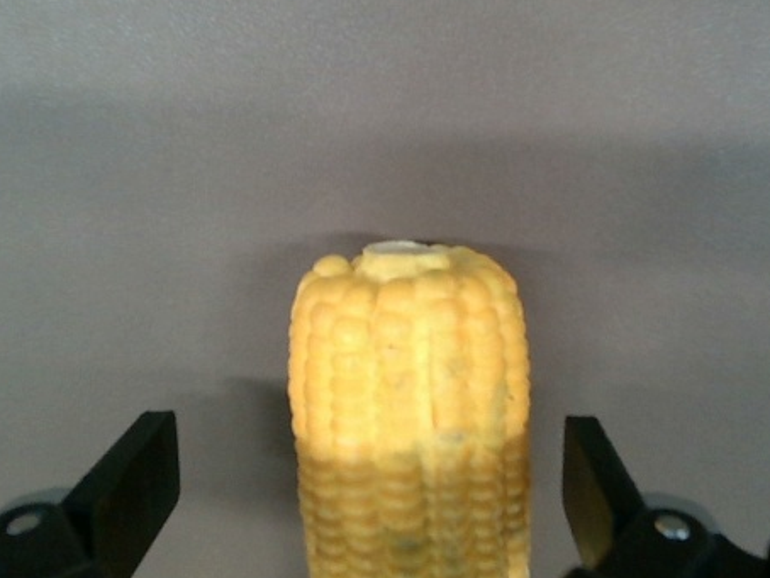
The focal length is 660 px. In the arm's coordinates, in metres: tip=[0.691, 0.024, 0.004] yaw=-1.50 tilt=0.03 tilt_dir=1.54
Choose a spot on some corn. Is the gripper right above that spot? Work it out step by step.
Corn: at (409, 350)
Where the gripper would land: (376, 431)
Gap right in the picture ≈ 0.010 m
Gap up in the picture ≈ 0.034 m
Picture right, in the arm's axes = (cos(yaw), sin(yaw)) = (cos(-1.50), sin(-1.50)) = (0.071, -0.997)
Picture up, in the arm's axes = (-sin(yaw), cos(yaw)) = (0.997, 0.071)
Move = gap right · picture right + gap up · picture up = 0.010 · (0.071, -0.997) + 0.034 · (0.997, 0.071) = (0.035, -0.008) m
New position = tip + move = (0.691, 0.024) + (0.035, -0.008) = (0.726, 0.016) m
Length of the move = √(0.035² + (-0.008)²) = 0.036 m
Lined up (within 0.02 m)? 0.036 ≥ 0.02, so no
